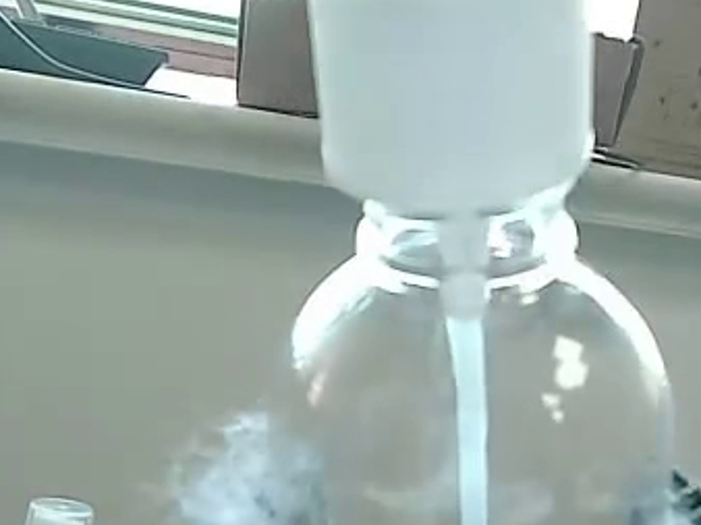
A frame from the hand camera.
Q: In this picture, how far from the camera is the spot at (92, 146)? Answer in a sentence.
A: The spot at (92, 146) sits 417 mm from the camera.
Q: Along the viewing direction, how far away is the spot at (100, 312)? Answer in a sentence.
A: The spot at (100, 312) appears at a camera distance of 448 mm.
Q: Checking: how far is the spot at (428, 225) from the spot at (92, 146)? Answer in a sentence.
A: The real-world distance between the spot at (428, 225) and the spot at (92, 146) is approximately 350 mm.
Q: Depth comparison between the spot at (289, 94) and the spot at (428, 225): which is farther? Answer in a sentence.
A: As for the spot at (289, 94) and the spot at (428, 225), the farther away is the spot at (289, 94).
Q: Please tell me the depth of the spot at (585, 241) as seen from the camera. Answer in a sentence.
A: The spot at (585, 241) sits 495 mm from the camera.
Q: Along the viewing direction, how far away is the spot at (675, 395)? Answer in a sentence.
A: The camera sees the spot at (675, 395) at a depth of 523 mm.
